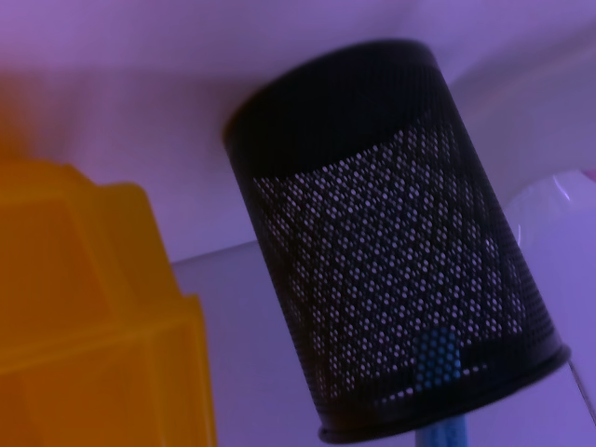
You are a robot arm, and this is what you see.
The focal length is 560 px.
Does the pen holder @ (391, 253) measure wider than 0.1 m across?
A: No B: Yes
A: No
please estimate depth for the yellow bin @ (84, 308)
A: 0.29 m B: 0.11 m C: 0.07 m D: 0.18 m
B: 0.11 m
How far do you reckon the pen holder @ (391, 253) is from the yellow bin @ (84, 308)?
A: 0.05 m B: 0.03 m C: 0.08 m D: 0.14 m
C: 0.08 m
